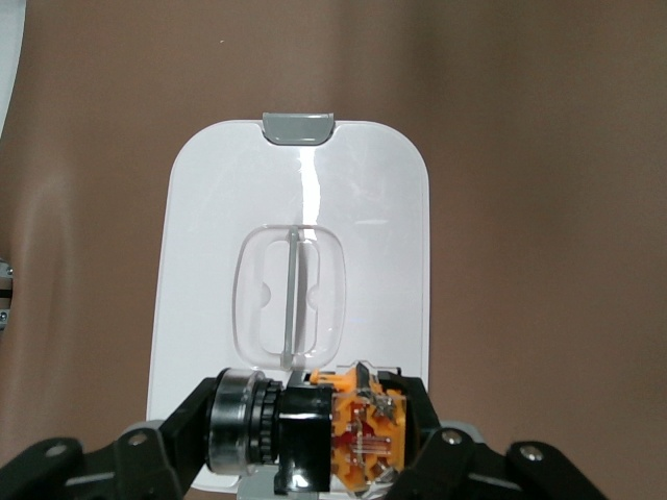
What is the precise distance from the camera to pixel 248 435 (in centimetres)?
12.5

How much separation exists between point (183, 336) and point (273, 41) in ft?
1.38

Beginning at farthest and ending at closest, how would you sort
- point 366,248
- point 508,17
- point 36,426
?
point 508,17 > point 36,426 > point 366,248

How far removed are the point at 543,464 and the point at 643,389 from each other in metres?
0.49

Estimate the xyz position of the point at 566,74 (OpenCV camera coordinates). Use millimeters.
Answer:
(300, -235, 522)

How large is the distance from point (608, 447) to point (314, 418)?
49.3 cm

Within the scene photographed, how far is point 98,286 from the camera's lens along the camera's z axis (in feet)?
1.69

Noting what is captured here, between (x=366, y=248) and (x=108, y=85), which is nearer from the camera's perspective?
(x=366, y=248)

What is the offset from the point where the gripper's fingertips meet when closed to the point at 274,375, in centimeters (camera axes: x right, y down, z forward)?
(-4.2, 4.0, 17.6)

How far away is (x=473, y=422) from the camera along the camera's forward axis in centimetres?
46.9

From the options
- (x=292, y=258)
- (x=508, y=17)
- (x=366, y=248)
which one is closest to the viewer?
(x=292, y=258)

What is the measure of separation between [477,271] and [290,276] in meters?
0.28

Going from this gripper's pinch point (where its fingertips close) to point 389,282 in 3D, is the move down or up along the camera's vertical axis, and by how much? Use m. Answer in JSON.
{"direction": "up", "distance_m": 0.038}

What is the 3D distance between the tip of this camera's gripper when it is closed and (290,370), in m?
0.18

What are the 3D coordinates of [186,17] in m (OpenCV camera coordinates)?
(-0.213, -0.335, 0.565)

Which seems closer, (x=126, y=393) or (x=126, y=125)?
(x=126, y=393)

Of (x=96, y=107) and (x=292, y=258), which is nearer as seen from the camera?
(x=292, y=258)

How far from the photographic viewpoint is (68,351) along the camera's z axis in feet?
1.65

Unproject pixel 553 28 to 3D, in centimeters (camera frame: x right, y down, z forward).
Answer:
(28.9, -30.1, 53.2)

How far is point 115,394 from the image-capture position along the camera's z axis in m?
0.49

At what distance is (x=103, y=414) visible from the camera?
0.49 m

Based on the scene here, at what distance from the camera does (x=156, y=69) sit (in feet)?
1.82

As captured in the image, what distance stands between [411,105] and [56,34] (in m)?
0.51

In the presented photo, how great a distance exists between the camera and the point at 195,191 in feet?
1.20

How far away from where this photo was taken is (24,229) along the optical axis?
527mm

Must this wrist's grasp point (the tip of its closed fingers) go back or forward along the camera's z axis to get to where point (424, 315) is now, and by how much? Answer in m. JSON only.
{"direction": "forward", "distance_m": 0.178}

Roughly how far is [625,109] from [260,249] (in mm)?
498
